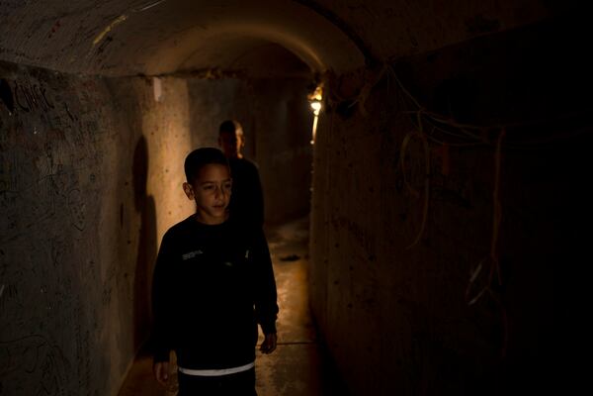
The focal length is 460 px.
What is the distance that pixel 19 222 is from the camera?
2.16 meters

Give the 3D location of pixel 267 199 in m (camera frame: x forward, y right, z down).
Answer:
(9.84, -0.62, 0.03)

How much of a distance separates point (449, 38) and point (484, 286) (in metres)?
1.04

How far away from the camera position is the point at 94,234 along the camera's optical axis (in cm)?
323

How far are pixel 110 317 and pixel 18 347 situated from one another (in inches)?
61.0

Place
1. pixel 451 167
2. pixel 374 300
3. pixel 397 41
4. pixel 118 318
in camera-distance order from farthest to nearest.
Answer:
pixel 118 318 > pixel 374 300 > pixel 397 41 > pixel 451 167

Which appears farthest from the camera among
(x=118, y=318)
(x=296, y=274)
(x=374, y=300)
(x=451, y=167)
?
(x=296, y=274)

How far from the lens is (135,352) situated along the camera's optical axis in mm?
4445

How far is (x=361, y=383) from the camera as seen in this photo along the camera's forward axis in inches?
134

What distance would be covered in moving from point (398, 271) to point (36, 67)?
90.0 inches

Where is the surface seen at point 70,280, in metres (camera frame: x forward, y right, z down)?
(2.79, -1.36, 0.50)

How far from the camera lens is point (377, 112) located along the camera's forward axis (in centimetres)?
286

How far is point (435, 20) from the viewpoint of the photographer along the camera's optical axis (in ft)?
6.46

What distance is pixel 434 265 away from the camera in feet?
7.13

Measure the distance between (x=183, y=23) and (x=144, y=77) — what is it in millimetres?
875

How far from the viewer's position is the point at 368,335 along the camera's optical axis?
126 inches

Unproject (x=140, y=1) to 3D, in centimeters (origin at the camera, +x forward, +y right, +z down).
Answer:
(289, -98, -123)

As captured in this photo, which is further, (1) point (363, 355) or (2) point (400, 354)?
(1) point (363, 355)

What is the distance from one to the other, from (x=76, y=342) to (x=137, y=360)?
5.38 ft

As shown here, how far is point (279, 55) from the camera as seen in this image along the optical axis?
882cm

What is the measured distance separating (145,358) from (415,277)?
3119 millimetres

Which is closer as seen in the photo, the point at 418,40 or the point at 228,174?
the point at 418,40

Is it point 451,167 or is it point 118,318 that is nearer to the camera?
point 451,167
